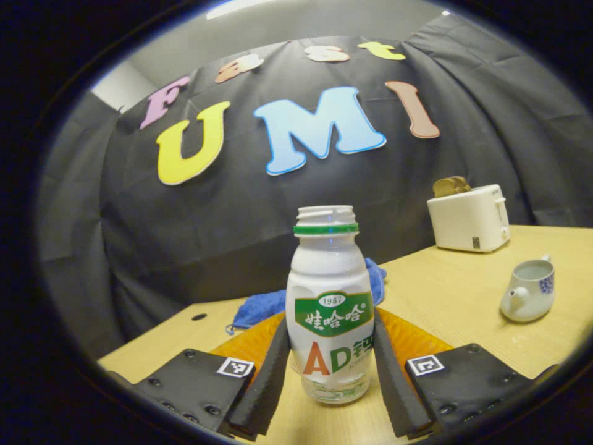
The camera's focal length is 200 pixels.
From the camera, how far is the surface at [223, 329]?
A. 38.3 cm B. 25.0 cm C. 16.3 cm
A
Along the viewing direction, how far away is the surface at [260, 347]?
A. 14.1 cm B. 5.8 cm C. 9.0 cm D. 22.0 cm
C
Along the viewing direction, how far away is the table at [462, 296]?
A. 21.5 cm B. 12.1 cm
A
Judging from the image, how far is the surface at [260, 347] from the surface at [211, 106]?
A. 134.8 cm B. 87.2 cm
B
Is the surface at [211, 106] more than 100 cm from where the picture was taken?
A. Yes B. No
B
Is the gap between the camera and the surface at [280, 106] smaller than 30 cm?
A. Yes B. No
B
